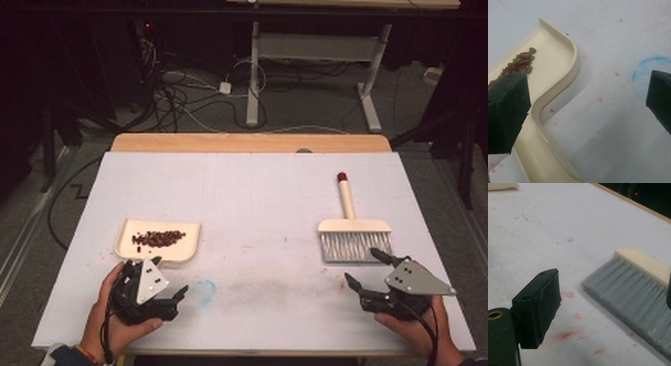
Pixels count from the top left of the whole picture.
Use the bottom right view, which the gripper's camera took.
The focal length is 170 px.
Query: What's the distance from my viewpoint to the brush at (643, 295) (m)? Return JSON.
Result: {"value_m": 0.170}
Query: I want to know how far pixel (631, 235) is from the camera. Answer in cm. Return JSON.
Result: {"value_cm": 30.0}
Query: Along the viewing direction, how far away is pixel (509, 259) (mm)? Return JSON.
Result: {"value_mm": 202}
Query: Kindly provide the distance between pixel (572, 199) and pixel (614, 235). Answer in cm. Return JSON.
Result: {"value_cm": 15.2}
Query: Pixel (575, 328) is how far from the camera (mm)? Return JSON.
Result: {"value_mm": 151}
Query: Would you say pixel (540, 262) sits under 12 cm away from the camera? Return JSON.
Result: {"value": false}
